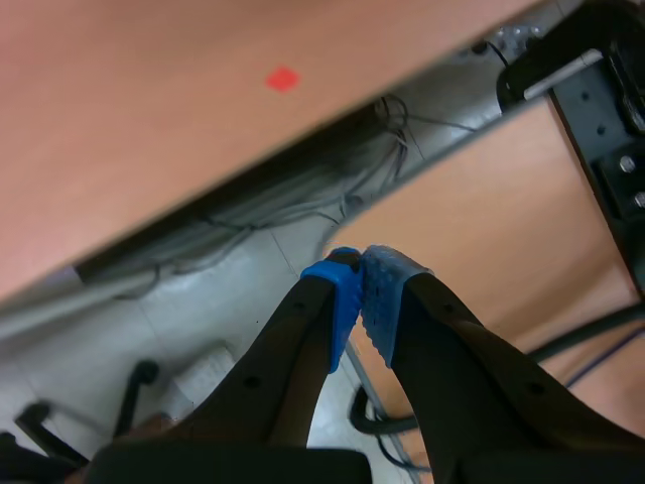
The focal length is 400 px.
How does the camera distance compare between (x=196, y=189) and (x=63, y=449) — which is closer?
(x=196, y=189)

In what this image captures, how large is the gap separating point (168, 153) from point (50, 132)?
0.111m

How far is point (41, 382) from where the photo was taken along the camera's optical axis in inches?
46.41

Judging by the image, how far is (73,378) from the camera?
1.172m

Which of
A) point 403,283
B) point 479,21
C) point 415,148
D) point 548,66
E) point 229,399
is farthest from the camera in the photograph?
point 415,148

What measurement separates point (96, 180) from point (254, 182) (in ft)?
0.628

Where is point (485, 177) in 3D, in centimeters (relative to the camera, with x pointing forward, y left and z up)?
(32.9, -13.3, 6.0)

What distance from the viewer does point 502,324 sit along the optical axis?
1.119ft

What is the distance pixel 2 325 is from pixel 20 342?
354 mm

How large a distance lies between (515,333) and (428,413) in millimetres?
288

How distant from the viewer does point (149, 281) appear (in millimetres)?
1122

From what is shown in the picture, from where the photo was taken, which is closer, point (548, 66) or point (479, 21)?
point (479, 21)

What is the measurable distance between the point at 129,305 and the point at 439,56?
3.572ft

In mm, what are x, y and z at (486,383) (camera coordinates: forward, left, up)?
(71, -29, -24)

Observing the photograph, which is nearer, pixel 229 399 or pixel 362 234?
pixel 229 399

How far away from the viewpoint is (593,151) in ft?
1.016

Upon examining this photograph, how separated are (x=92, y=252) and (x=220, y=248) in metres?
0.712

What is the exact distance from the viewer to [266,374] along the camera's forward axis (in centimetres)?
7.1

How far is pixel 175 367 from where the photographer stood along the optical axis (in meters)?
1.143

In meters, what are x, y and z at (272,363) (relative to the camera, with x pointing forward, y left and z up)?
(0.074, 0.010, -0.021)

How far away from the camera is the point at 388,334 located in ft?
0.364

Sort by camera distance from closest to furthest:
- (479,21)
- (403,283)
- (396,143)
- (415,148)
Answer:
(403,283), (479,21), (396,143), (415,148)

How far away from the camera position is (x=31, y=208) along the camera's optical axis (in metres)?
0.373
